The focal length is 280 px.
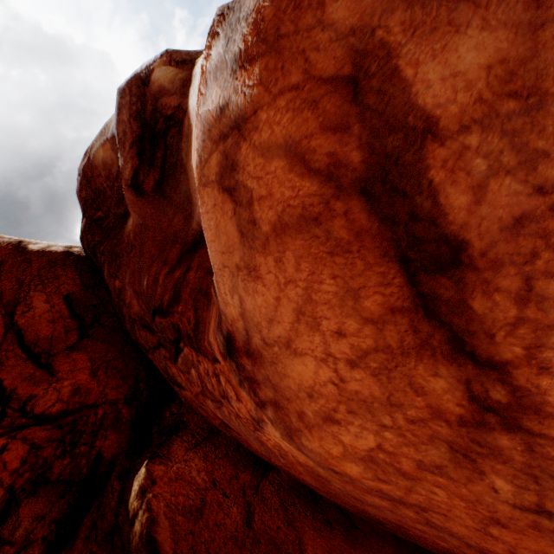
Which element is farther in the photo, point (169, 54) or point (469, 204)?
point (169, 54)

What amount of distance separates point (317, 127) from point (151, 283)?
5414mm

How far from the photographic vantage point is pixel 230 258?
361cm

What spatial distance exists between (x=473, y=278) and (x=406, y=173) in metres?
0.97

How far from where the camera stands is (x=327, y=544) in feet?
21.2

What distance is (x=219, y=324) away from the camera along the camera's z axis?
4.61m

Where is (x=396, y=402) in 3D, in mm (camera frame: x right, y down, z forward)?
(1197, 1257, 2766)

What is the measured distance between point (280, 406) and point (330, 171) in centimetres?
322

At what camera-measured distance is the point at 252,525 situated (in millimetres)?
6883

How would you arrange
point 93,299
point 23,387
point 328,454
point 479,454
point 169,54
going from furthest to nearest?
point 93,299
point 23,387
point 169,54
point 328,454
point 479,454

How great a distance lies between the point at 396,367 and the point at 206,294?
3989 mm

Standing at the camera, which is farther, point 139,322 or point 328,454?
point 139,322

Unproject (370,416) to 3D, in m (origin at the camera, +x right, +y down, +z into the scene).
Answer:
(1.03, 1.53, 3.04)

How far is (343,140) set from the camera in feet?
8.05

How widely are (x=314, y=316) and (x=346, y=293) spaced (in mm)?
499

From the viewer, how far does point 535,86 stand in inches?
92.2

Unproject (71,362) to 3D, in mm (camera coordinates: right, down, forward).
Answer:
(-7880, 3268, 10617)

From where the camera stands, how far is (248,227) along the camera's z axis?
3262 millimetres

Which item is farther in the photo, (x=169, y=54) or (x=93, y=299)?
(x=93, y=299)

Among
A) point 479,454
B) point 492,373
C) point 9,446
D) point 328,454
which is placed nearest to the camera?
point 492,373

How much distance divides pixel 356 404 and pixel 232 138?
3.32 m

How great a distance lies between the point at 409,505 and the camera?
3.53 metres

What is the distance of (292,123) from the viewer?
2.74 m
